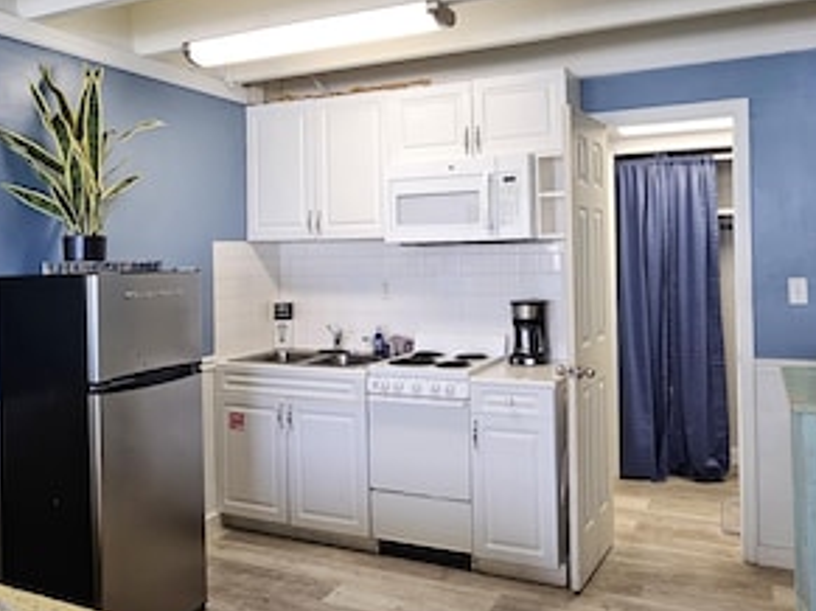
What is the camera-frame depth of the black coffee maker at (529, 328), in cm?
356.6
